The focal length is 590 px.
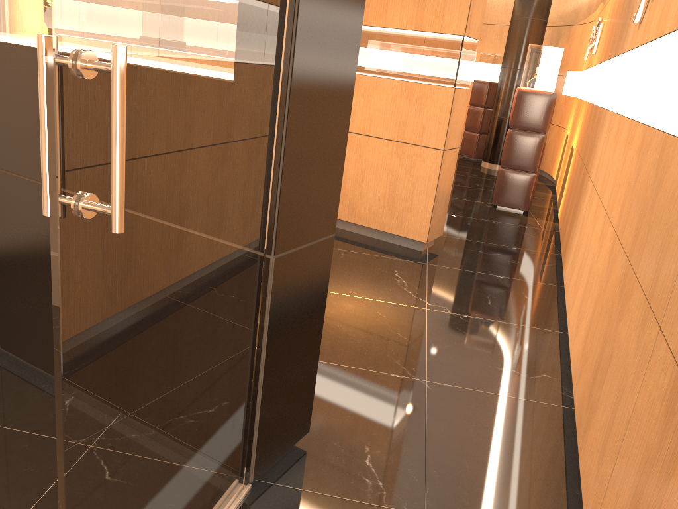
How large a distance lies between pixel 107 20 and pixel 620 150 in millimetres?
3025

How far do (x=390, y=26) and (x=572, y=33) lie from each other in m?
6.49

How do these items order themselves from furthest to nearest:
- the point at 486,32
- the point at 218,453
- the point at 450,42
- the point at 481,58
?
the point at 486,32 > the point at 481,58 > the point at 450,42 > the point at 218,453

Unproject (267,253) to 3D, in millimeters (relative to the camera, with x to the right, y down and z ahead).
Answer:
(-230, -3, 1882)

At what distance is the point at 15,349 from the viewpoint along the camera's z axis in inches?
108

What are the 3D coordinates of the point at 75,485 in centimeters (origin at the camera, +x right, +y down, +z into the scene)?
(-54, 47, 121)

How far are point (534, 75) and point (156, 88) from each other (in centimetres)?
668

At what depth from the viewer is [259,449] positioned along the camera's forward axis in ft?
7.00

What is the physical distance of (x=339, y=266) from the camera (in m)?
4.68

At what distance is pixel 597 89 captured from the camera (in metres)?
5.77

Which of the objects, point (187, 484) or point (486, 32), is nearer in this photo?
point (187, 484)

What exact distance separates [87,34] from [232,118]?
54cm

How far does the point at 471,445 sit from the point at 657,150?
1463mm

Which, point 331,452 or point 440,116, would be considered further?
point 440,116

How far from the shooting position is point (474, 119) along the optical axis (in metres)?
11.5

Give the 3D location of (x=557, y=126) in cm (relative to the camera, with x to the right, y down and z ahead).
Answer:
(381, -223, 1023)

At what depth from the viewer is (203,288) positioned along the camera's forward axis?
1539mm

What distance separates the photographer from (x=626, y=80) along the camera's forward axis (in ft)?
12.3

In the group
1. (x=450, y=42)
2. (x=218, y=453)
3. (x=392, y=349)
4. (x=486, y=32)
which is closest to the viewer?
(x=218, y=453)

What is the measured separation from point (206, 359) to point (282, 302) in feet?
1.37

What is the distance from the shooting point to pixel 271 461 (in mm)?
2249

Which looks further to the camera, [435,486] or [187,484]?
[435,486]

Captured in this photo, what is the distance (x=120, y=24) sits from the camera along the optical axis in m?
1.04
